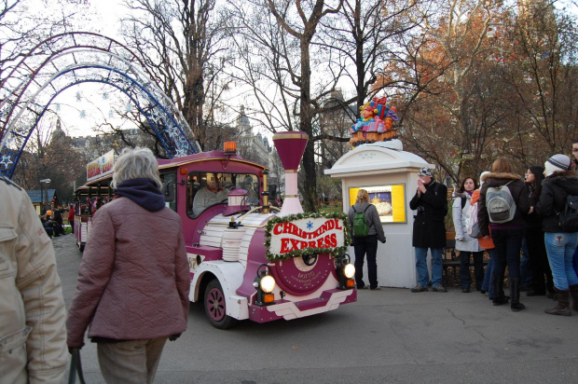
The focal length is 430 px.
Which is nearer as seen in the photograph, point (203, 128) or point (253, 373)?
point (253, 373)

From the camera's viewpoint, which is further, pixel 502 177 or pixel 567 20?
pixel 567 20

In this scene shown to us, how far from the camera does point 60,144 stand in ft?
127

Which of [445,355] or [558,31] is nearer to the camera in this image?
[445,355]

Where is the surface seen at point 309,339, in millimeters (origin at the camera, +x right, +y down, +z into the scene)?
(248, 1745, 5059)

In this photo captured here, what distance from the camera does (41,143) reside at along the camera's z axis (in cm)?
3291

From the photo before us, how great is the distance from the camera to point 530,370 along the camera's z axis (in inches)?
156

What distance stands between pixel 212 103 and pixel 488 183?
1359cm

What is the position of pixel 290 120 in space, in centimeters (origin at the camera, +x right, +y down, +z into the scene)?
(5, -233, 1398)

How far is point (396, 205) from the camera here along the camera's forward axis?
761 cm

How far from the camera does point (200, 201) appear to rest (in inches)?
261

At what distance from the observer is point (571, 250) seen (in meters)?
5.35

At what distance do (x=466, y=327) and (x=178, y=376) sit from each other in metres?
3.42

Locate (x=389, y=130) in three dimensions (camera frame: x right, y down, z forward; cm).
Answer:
(191, -118, 817)

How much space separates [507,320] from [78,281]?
5.10m

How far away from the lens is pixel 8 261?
162 cm

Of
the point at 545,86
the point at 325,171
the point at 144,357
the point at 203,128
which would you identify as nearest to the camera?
the point at 144,357

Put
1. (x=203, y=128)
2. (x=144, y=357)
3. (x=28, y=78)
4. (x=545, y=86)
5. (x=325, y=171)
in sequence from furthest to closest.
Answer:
(x=203, y=128) → (x=28, y=78) → (x=545, y=86) → (x=325, y=171) → (x=144, y=357)

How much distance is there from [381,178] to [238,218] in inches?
121

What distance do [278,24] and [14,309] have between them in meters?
12.5

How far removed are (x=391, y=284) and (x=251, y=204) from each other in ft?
9.86

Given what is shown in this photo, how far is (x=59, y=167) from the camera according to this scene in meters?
45.8

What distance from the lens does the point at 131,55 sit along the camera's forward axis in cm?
1800
